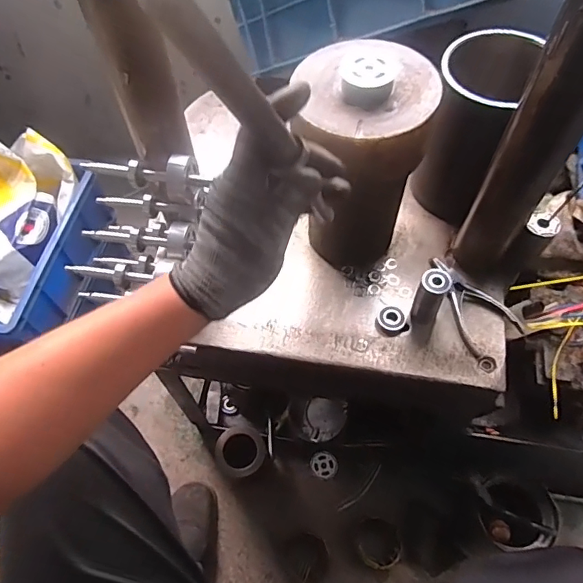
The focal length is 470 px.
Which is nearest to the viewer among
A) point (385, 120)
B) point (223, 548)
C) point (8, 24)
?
point (385, 120)

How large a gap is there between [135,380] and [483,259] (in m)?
0.451

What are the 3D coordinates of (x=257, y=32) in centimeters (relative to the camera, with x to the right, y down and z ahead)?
(-5.3, -38.9, 73.8)

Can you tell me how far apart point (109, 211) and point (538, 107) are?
0.849 meters

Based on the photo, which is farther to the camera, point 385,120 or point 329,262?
point 329,262

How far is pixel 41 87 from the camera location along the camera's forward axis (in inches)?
48.97

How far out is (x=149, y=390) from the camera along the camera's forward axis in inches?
39.31

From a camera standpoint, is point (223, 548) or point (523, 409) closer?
point (523, 409)

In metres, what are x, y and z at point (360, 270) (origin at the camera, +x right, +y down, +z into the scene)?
(0.088, -0.026, 0.623)

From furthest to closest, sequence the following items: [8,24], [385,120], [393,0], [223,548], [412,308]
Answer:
[8,24], [223,548], [393,0], [412,308], [385,120]

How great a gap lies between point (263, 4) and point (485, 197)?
43.7 centimetres

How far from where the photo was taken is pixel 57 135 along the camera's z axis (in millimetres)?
1342

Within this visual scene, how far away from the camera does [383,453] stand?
35.31 inches

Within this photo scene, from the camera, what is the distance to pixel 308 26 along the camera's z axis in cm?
71.2

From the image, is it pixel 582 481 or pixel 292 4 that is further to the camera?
pixel 582 481

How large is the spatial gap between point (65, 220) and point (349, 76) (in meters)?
0.663

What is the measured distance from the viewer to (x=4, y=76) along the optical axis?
47.22 inches

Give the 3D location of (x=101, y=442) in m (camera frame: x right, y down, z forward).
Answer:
(-0.208, 0.166, 0.499)

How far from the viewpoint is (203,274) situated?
0.355 metres

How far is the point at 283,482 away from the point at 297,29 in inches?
30.45

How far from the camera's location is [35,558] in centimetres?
45.9

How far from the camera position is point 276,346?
0.576 m

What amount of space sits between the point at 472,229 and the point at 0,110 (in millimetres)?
1263
